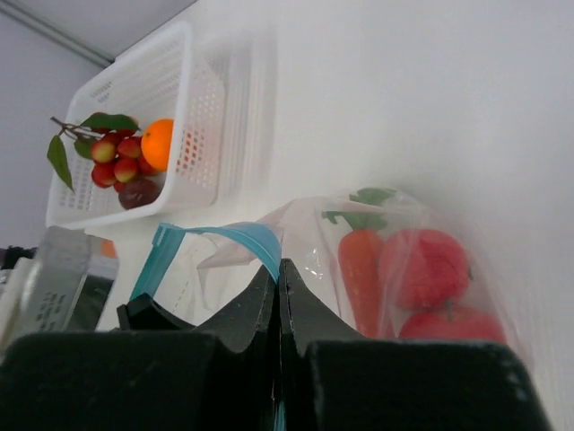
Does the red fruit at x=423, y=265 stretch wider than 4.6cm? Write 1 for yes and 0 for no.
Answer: 1
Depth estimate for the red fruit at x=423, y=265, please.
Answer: 268mm
